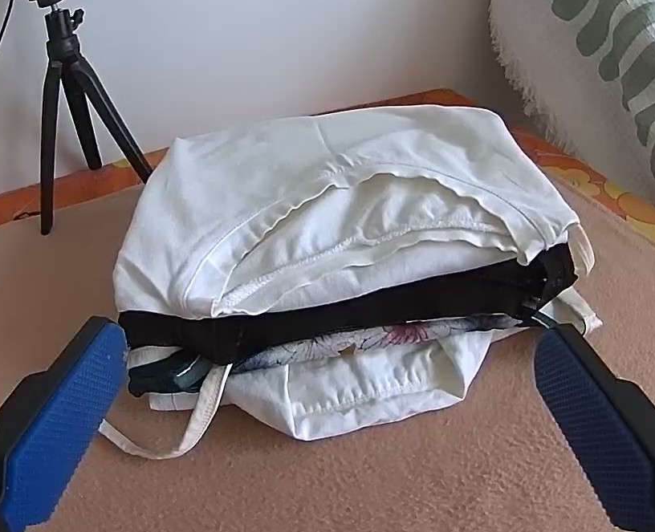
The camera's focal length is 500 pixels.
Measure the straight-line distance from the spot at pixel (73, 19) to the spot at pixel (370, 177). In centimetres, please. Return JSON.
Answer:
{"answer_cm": 32.7}
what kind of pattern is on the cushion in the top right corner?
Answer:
it has green leaf-like shapes on a pale background.
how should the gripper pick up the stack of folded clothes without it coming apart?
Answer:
grip both sides, keep it level
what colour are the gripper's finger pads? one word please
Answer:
blue
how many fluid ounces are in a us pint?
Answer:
there are 16 us fluid ounces in a us pint.
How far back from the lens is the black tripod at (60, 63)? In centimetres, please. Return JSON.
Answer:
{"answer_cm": 37.5}
